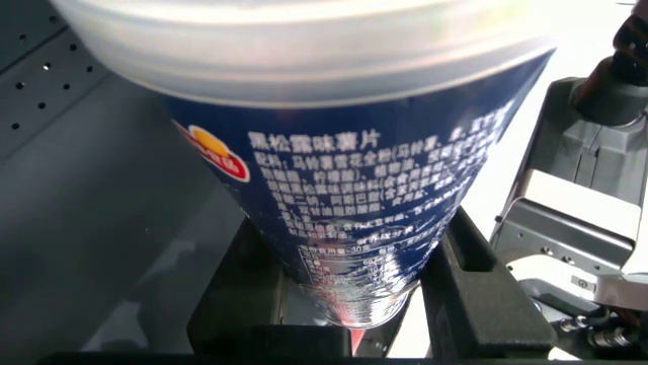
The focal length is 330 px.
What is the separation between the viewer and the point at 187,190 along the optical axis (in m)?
0.247

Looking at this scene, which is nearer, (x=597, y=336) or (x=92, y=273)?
(x=92, y=273)

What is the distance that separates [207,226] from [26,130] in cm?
16.5

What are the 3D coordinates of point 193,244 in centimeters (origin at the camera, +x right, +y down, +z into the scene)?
(-9.0, 4.0, 23.0)

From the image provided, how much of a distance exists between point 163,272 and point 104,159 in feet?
0.330

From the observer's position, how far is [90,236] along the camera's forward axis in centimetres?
22.1

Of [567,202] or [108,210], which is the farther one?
[567,202]

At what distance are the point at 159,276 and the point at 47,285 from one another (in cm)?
6.5

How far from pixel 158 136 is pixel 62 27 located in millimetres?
113

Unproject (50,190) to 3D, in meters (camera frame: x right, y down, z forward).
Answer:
(-0.192, 0.002, 0.230)

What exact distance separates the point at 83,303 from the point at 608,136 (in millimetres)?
623

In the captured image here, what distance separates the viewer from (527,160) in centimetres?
46.9

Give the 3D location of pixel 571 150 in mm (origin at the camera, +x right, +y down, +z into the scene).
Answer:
(349, -52, 461)

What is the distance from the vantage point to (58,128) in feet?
0.825

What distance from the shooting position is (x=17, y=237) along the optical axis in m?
0.214

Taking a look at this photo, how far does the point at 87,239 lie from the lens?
22.0cm

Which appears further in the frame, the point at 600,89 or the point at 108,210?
the point at 600,89

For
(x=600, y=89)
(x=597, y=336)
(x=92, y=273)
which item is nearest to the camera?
(x=92, y=273)

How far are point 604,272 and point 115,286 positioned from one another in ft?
1.710

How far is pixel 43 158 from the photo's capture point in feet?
0.784

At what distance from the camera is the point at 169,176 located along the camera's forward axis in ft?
0.818

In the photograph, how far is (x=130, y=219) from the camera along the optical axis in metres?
0.231

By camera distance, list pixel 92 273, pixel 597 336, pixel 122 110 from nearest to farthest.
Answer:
1. pixel 92 273
2. pixel 122 110
3. pixel 597 336
